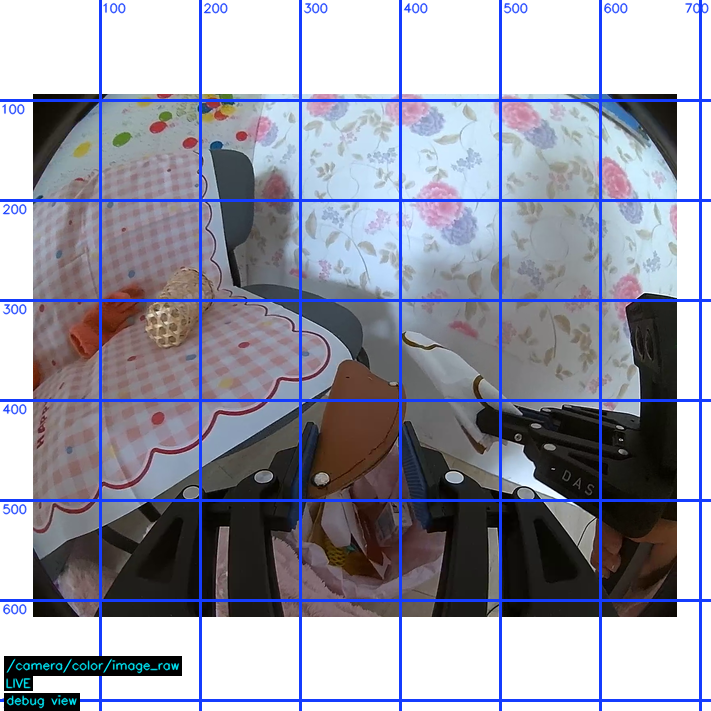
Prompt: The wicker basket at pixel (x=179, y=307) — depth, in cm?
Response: Approx. 25.4 cm.

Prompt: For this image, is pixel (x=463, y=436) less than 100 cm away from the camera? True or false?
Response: True.

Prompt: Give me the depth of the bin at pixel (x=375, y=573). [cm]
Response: Approx. 35.1 cm.

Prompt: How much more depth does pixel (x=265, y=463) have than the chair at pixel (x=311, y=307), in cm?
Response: Approx. 26.4 cm.

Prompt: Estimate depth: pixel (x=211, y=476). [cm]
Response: Approx. 57.5 cm.

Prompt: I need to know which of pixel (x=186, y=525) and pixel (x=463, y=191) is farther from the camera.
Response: Pixel (x=463, y=191).

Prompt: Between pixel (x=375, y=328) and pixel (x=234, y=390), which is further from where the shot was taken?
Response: Pixel (x=375, y=328).

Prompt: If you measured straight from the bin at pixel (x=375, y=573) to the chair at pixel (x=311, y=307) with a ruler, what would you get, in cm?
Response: Approx. 49.9 cm.

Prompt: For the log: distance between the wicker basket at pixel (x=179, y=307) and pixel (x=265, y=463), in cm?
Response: Approx. 53.9 cm.

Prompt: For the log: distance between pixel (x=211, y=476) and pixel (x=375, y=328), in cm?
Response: Approx. 63.5 cm.

